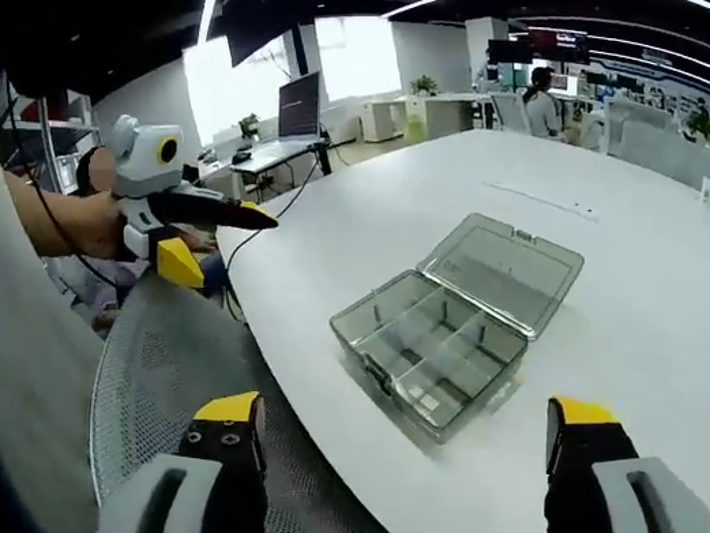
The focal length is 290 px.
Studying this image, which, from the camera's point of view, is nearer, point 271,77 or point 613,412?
point 613,412

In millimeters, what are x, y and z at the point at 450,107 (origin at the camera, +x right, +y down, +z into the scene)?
(1300, -2328, 3530)

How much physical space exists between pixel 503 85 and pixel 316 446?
15.018 ft

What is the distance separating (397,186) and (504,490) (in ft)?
2.202

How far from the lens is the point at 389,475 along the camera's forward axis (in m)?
0.192

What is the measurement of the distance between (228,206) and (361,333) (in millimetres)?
201

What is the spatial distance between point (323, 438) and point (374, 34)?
5575 millimetres

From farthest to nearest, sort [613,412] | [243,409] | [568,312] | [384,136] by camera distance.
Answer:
[384,136] → [568,312] → [613,412] → [243,409]

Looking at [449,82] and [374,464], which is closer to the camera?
[374,464]

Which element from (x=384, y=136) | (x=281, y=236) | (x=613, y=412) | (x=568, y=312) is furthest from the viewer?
(x=384, y=136)

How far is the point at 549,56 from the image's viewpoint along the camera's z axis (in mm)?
1819

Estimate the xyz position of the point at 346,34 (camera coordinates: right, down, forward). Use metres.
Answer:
(-0.310, -3.890, 3.686)

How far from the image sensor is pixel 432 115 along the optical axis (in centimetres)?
349.1

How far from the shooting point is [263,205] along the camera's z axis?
0.829 m

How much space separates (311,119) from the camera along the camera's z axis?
87.7 centimetres

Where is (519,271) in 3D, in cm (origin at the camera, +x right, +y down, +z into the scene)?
(18.0, 0.6, 27.8)

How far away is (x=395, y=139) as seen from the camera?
14.504 ft

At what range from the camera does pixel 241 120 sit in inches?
98.32

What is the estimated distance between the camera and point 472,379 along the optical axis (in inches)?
9.58

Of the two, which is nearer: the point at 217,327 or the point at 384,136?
the point at 217,327

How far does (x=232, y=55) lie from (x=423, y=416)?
133.1 cm

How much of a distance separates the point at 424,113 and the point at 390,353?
395.3 cm

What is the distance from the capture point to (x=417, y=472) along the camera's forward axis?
0.616 feet
